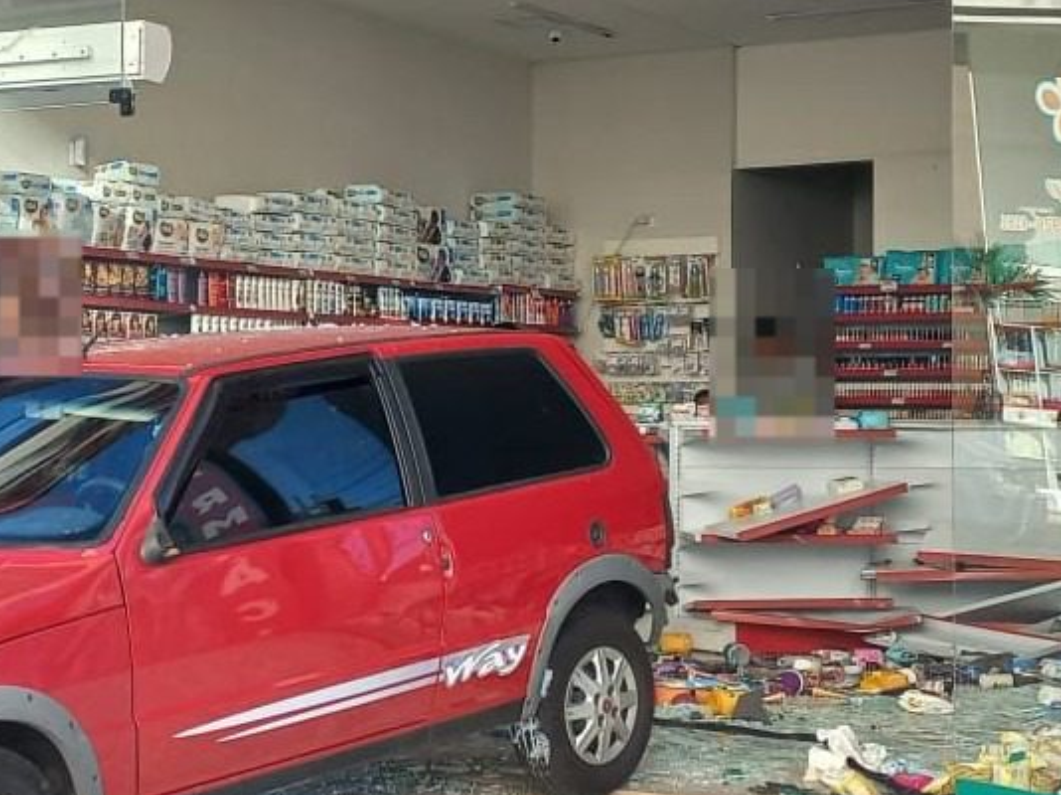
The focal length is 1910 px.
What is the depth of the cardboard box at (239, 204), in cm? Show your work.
Opposite edges: (214, 203), (265, 203)
Real span ≈ 36.2 cm
Span in the image = 265 - 214 = 51 px
Distance = focal length · real span / span in the image = 1910 · 36.2 / 51 = 1355.7 cm
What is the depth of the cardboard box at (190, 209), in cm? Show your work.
Opposite edges: (159, 206), (216, 211)
Real span ≈ 38.3 cm
Span in the image = √((216 - 159)² + (211 - 206)²) = 57 px
Distance = focal length · real span / span in the image = 1910 · 38.3 / 57 = 1283.4 cm
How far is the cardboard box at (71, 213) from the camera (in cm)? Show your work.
Opposite edges: (82, 192), (82, 241)
Real span ≈ 27.9 cm
Span in the image = 241 - 192 = 49 px
Distance = focal length · real span / span in the image = 1910 · 27.9 / 49 = 1087.5 cm
